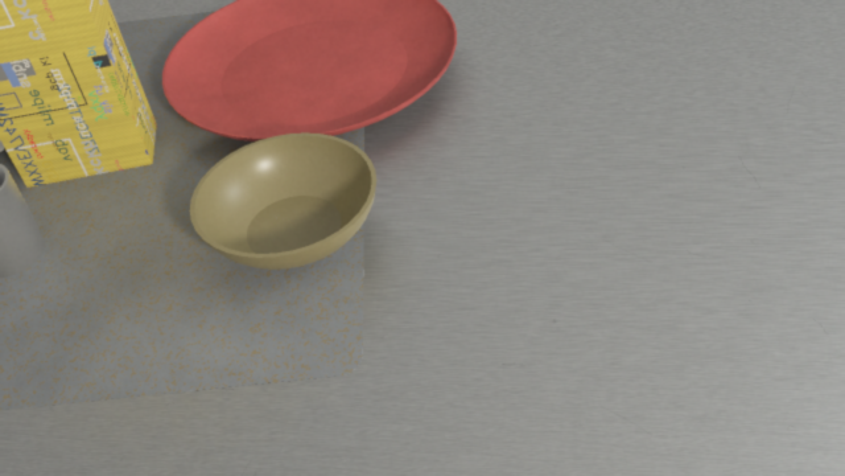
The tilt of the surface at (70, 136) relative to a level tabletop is 90°.
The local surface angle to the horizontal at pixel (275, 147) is 71°.
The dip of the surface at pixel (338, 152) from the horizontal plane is 69°.
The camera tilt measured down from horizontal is 44°.
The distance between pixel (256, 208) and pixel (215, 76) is 179 mm.
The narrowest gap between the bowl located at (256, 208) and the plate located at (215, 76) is 17 mm.
